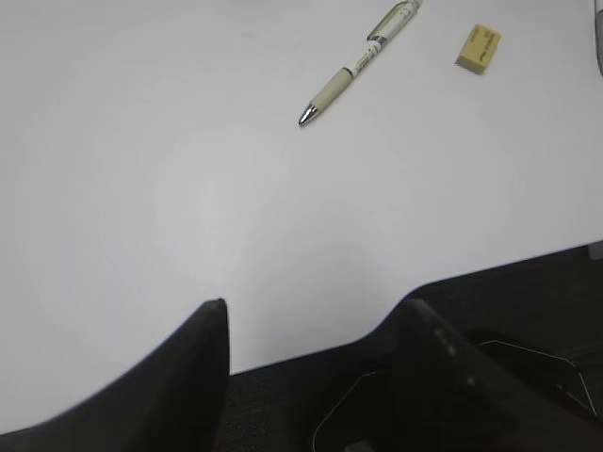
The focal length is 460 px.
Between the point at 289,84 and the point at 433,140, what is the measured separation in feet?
0.37

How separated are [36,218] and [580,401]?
0.90m

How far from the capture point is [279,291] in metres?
0.30

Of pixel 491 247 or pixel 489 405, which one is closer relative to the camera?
pixel 489 405

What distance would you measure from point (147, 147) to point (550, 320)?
973 millimetres

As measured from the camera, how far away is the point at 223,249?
1.016ft

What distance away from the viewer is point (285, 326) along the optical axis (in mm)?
298

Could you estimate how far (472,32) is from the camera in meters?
0.35

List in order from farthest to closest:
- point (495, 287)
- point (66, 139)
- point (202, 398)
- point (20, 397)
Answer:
point (495, 287) > point (66, 139) > point (20, 397) > point (202, 398)

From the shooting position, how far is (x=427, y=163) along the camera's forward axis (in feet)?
1.09

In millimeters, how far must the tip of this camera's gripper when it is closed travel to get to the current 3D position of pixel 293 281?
186

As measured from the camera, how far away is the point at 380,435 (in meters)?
0.76

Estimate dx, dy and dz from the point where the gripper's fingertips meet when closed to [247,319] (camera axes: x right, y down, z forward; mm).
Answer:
(-37, 40, 177)

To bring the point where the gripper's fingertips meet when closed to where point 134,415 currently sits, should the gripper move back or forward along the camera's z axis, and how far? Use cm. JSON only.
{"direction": "back", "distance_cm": 5.1}

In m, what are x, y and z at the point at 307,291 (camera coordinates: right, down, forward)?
(0.004, 0.054, 0.304)

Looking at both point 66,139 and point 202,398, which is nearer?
point 202,398

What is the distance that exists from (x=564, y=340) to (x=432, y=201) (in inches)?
33.87

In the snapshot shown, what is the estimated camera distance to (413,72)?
35.1 centimetres

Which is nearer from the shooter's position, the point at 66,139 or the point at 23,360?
the point at 23,360

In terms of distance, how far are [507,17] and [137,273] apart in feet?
1.10

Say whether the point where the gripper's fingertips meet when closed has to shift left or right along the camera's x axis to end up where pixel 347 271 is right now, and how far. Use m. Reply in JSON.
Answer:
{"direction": "right", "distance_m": 0.028}

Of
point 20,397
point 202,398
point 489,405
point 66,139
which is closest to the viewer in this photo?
point 489,405

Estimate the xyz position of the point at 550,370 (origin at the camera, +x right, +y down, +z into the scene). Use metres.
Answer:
(0.447, 0.291, 0.840)

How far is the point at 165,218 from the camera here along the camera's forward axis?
31.4 centimetres

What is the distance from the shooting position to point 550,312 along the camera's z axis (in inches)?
39.63

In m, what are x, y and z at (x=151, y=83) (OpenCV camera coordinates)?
(-0.110, -0.092, 0.341)

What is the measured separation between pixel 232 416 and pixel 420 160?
0.81 m
